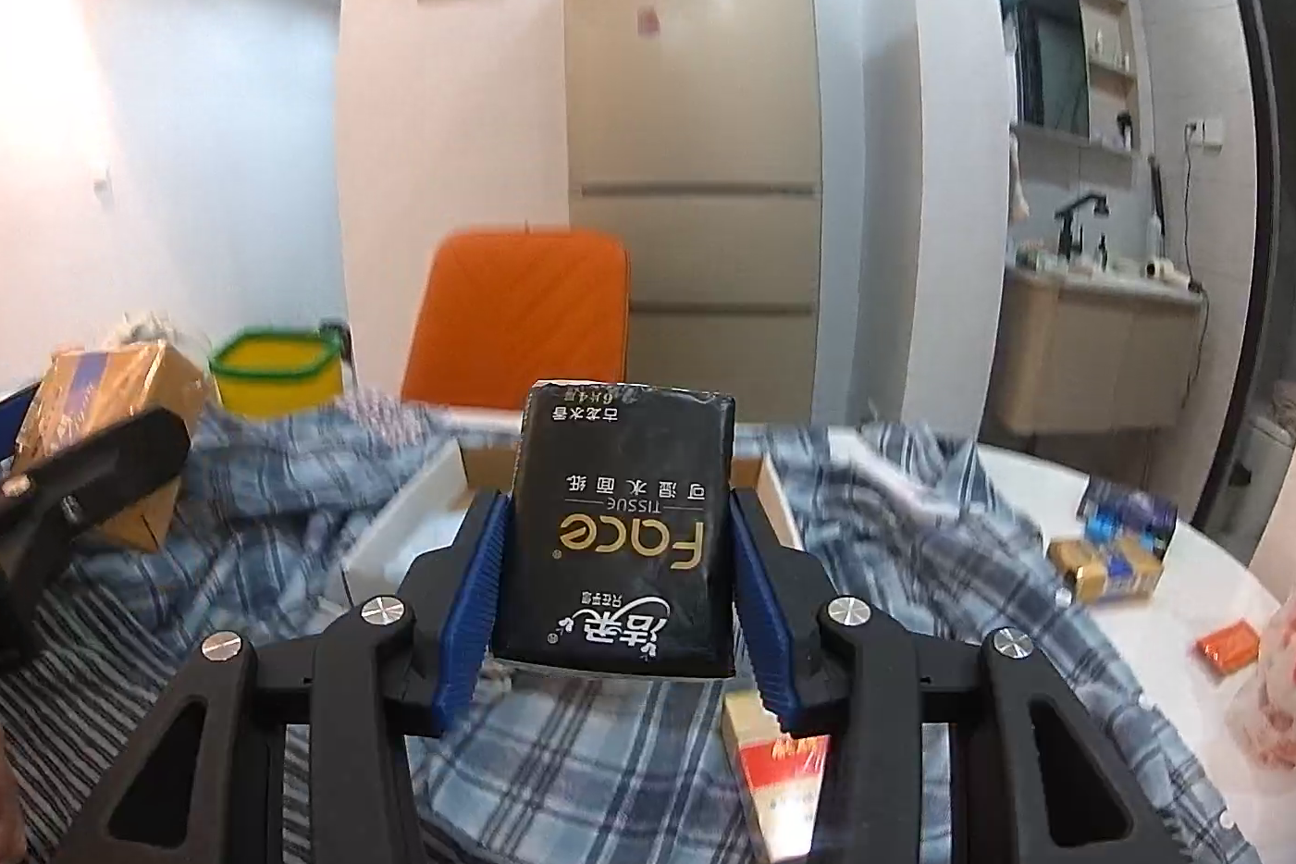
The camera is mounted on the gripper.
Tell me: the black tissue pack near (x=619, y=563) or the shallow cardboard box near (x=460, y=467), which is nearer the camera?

black tissue pack

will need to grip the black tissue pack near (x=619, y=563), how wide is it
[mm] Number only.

43

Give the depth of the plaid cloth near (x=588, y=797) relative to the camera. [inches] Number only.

7.3

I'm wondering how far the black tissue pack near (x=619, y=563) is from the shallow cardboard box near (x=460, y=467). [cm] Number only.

35.1

